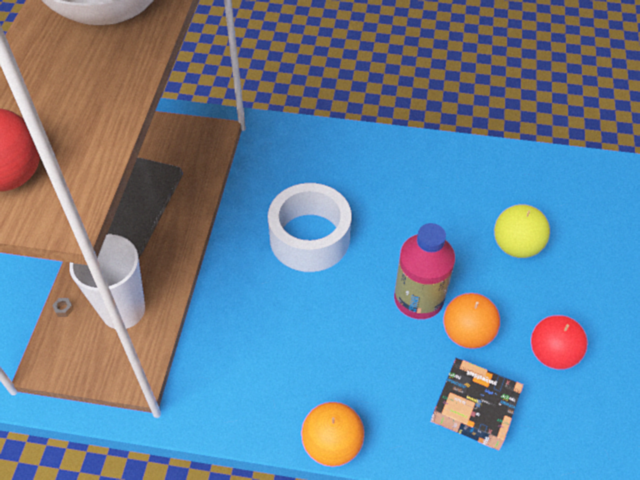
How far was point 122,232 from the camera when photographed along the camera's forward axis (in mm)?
970

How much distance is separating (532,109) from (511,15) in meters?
0.436

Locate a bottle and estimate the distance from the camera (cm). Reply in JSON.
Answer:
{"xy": [424, 272], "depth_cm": 85.0}

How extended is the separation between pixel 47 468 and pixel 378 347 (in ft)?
3.667

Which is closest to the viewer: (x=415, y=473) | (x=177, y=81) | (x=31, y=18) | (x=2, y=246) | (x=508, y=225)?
(x=2, y=246)

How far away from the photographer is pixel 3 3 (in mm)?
2641

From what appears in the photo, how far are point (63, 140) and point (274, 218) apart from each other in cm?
32.8

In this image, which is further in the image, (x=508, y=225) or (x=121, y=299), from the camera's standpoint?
(x=508, y=225)

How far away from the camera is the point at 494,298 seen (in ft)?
3.091

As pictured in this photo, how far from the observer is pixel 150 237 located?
0.974m

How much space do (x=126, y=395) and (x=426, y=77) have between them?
70.99 inches

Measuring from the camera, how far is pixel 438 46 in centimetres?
251.8

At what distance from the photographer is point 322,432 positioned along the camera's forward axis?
2.573 feet

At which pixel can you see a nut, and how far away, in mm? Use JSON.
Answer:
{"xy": [64, 311], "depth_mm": 902}

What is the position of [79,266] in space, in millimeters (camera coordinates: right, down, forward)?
(-260, 29, 847)

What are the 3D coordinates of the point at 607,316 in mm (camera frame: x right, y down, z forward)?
(341, 91, 928)

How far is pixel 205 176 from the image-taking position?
40.68 inches

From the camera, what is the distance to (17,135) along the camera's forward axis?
0.603 m
